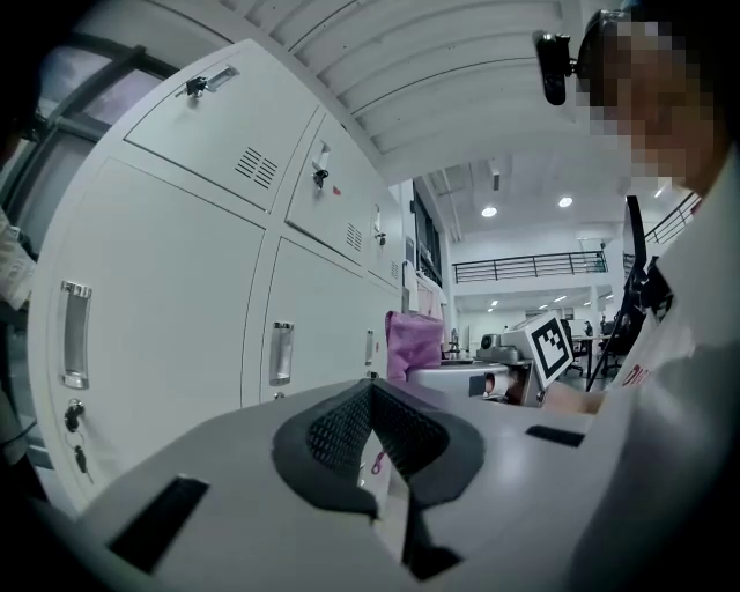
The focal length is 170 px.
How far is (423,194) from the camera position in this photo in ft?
13.976

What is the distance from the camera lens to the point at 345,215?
1.472ft

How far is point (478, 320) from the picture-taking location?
21.031 ft

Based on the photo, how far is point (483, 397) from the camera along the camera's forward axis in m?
0.137

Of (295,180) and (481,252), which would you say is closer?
(295,180)

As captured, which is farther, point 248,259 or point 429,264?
point 429,264

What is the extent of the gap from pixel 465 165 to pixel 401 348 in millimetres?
5421

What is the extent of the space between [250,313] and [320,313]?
149 millimetres

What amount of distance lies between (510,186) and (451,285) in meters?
3.628

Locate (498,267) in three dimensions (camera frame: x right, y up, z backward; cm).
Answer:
(451.9, 95.6, -537.8)

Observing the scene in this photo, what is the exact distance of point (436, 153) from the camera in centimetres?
122.3

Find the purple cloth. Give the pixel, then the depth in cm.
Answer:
[413,347], 15.7 cm

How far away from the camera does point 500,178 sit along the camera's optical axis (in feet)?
12.100

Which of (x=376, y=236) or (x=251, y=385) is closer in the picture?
(x=251, y=385)

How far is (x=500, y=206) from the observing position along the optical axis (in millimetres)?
4586

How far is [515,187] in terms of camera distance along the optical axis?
379.8 centimetres

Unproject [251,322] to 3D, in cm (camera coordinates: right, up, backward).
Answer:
(-18.2, -4.2, -23.2)

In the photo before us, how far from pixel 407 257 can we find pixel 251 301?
211.2 cm

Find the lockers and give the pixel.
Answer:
(174,335)
